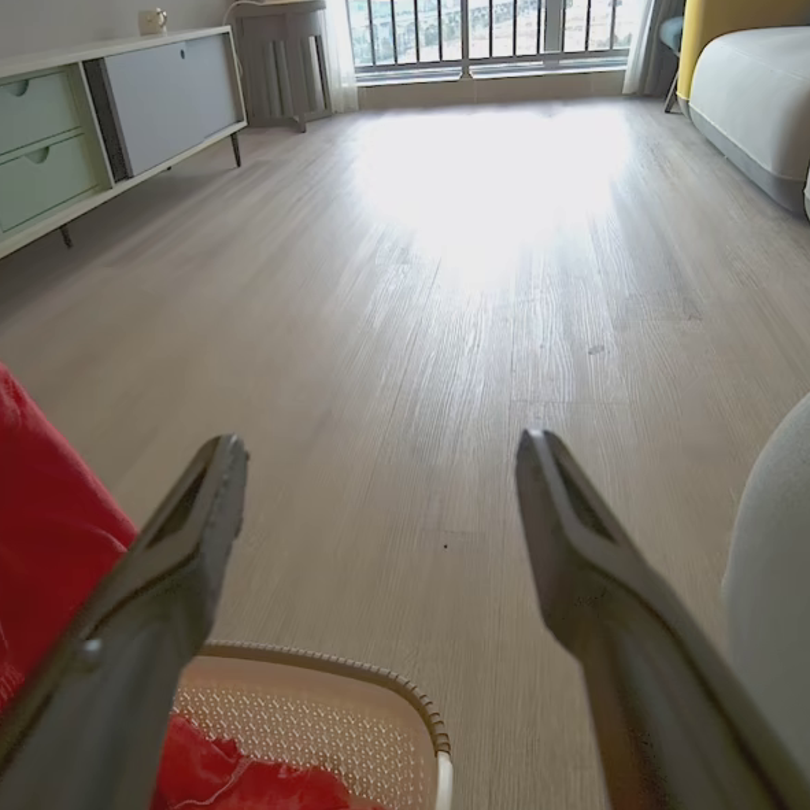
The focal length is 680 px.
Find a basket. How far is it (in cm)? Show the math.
Pixel: (311, 709)
Edges: (308, 765), (359, 664)
Size in the image = √((359 − 308)² + (765 − 664)²) = 113 px
Real size ≈ 8.7 cm
Distance from the camera = focal length × real size / size in the image = 680 × 8.7 / 113 = 52.4 cm
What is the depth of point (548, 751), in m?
0.582
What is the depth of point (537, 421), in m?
1.012
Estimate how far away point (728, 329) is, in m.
1.201
